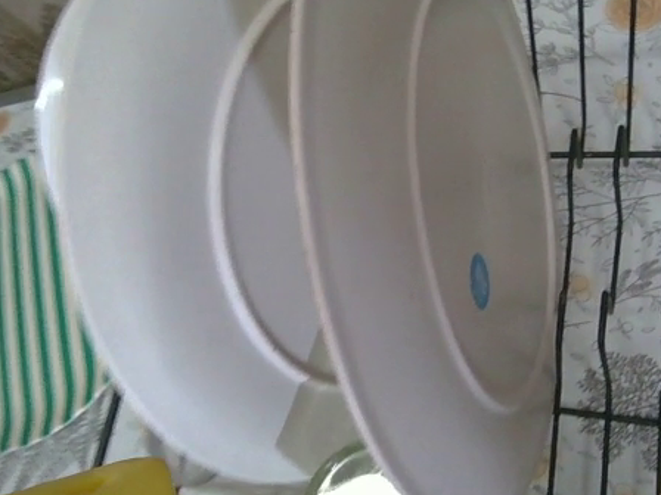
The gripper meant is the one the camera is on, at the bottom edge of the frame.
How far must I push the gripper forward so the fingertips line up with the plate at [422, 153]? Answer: 92 mm
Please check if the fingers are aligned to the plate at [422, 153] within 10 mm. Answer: no
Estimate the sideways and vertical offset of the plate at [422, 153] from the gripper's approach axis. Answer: right: 3 mm; up: 31 mm
